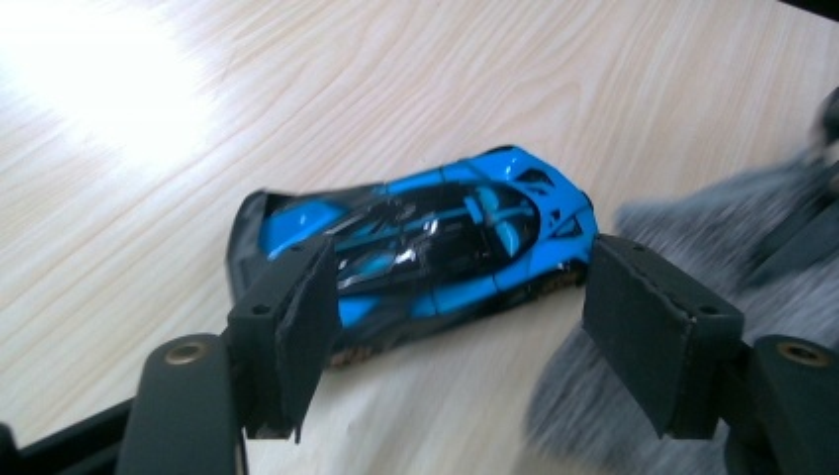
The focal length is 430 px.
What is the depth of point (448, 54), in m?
0.265
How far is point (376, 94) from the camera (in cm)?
24.2
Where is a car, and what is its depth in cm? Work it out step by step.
Pixel: (464, 238)
Endpoints: (400, 181), (427, 333)
Size in pixels = sqrt((427 - 400)**2 + (333 - 181)**2) = 154 px
True size ~ 6.3 cm
Distance = focal length * true size / size in pixels = 430 * 6.3 / 154 = 17.6 cm
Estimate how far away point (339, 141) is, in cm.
22.2
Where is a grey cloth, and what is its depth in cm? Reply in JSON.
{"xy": [586, 424], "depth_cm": 15.9}
